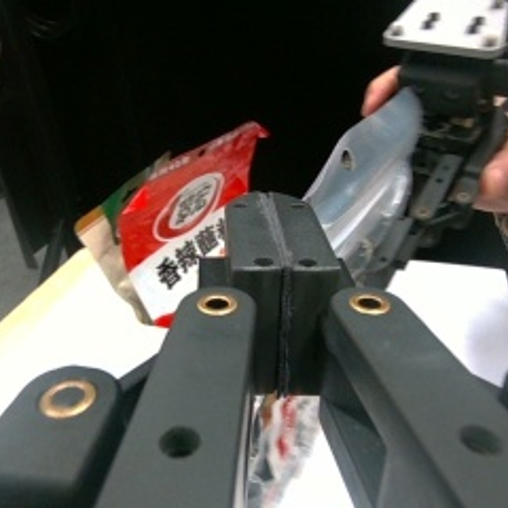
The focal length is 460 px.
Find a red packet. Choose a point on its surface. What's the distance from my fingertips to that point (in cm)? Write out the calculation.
Where the fingertips would meet: pixel (254, 234), depth ≈ 10.8 cm
Red packet: pixel (170, 219), depth ≈ 40.0 cm
Forward = object depth - fingertip depth = 40.0 - 10.8 = 29.2 cm
Right of the fingertips ≈ -6.1 cm
Down from the fingertips ≈ -2.6 cm
Distance = √(forward² + right² + down²) = √(29.2² + (-6.1)² + (-2.6)²) = 29.9 cm
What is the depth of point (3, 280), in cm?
191.1
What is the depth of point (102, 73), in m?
1.243
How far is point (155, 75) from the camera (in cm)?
116.0
